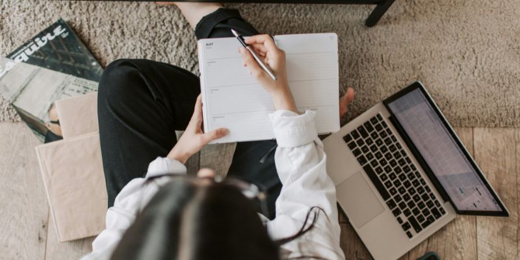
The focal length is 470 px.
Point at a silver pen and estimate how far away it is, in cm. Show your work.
Position in the image: (255, 55)
Edges: (231, 29), (275, 79)
Size in pixels = √((275 − 231)² + (79 − 29)²) = 67 px
True size ≈ 12.2 cm
Depth = focal length × true size / size in pixels = 470 × 12.2 / 67 = 85.6 cm
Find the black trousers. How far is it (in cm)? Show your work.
Position in the image: (166, 112)
Edges: (99, 102), (275, 141)
Size in pixels = √((275 − 99)² + (141 − 102)²) = 180 px
True size ≈ 37.2 cm
Depth = focal length × true size / size in pixels = 470 × 37.2 / 180 = 97.1 cm
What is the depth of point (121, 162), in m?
0.94
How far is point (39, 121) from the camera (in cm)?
114.9
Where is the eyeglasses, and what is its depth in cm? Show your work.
Position in the image: (236, 183)
Edges: (155, 177), (266, 197)
Size in pixels = √((266 − 155)² + (197 − 177)²) = 113 px
True size ≈ 15.3 cm
Depth = focal length × true size / size in pixels = 470 × 15.3 / 113 = 63.6 cm
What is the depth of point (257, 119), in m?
0.92
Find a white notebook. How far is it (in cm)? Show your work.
Position in the image: (255, 101)
Edges: (203, 95), (338, 75)
Size in pixels = √((338 − 203)² + (95 − 75)²) = 136 px
True size ≈ 26.8 cm
Depth = focal length × true size / size in pixels = 470 × 26.8 / 136 = 92.6 cm
